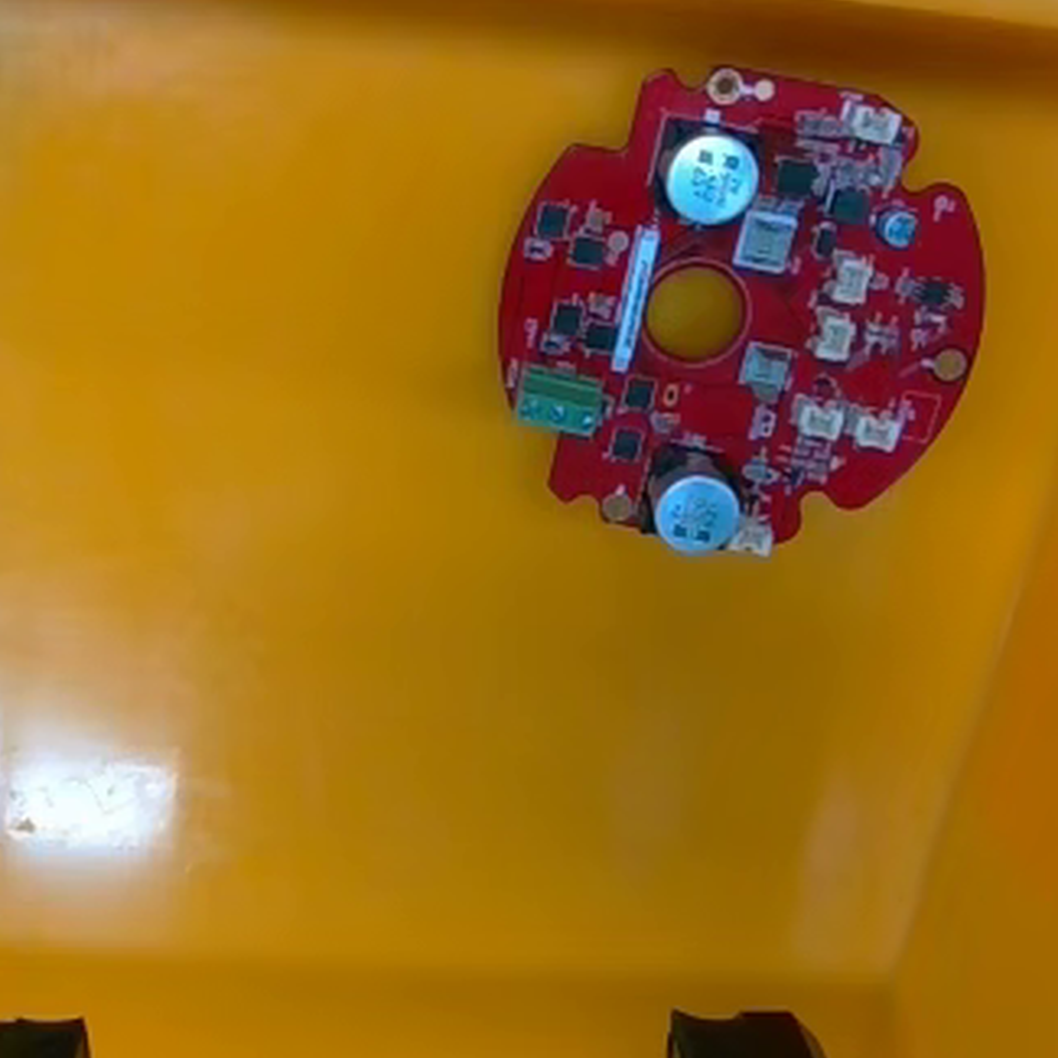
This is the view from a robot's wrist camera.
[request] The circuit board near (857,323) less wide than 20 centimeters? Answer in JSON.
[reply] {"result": true}
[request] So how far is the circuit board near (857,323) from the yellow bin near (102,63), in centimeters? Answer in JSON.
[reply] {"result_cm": 14.9}
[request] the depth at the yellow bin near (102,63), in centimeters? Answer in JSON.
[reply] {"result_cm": 23.2}
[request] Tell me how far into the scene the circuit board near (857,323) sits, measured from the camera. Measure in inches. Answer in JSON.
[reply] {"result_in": 9.6}
